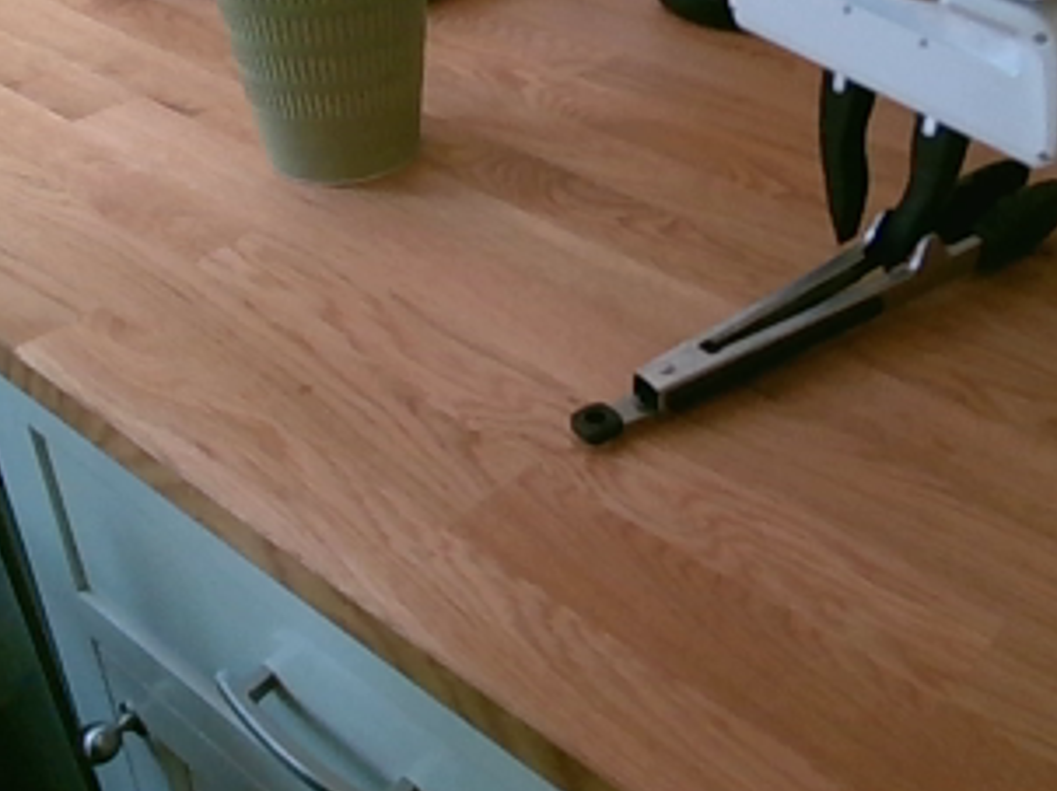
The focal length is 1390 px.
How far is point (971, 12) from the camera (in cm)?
60.0
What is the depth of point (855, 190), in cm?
71.7
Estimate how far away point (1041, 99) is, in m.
0.586
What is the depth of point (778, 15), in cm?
68.6
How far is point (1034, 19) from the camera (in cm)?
56.8
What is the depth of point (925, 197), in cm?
66.4
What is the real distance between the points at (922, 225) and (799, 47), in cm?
10.6
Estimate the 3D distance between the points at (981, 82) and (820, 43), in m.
0.093
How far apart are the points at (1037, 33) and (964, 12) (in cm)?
4.5
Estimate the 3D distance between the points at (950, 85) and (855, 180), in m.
0.104
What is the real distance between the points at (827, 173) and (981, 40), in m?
0.129
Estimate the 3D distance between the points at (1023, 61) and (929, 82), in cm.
5.2
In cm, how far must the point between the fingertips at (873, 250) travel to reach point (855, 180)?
3.8
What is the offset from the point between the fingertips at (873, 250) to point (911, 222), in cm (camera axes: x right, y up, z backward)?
1.2, 1.4, 4.1
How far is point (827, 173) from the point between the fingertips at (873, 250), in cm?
4.8
